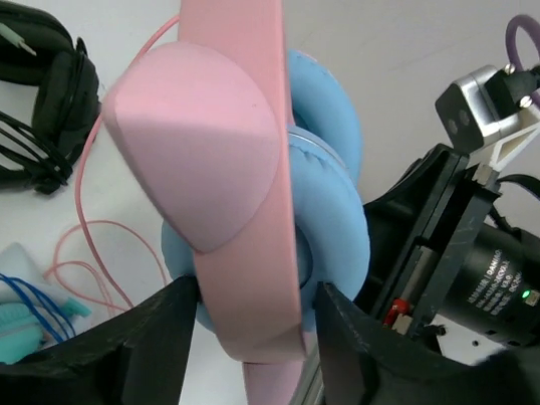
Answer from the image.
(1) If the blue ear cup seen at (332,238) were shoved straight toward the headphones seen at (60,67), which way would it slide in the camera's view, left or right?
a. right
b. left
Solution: b
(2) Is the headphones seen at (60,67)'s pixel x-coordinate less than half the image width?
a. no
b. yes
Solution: b
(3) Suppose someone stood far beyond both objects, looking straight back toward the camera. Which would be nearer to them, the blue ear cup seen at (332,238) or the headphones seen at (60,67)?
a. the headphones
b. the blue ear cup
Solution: a
